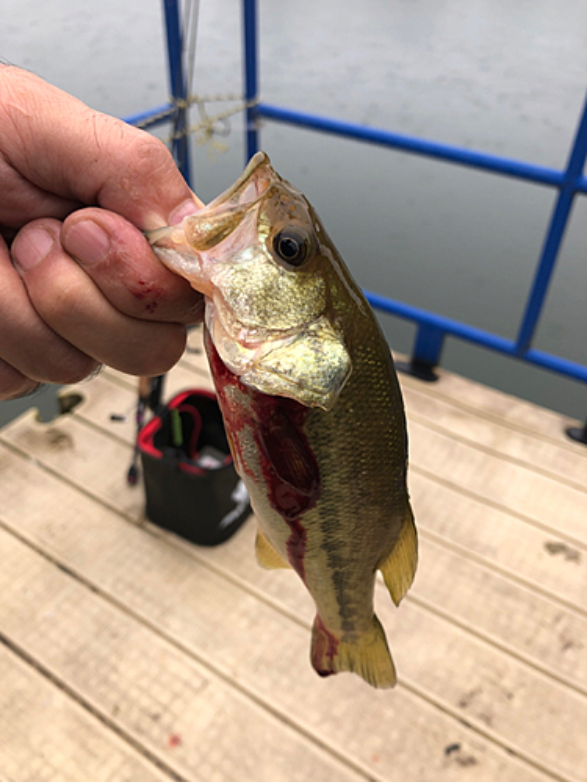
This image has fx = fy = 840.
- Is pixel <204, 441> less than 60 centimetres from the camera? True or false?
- False
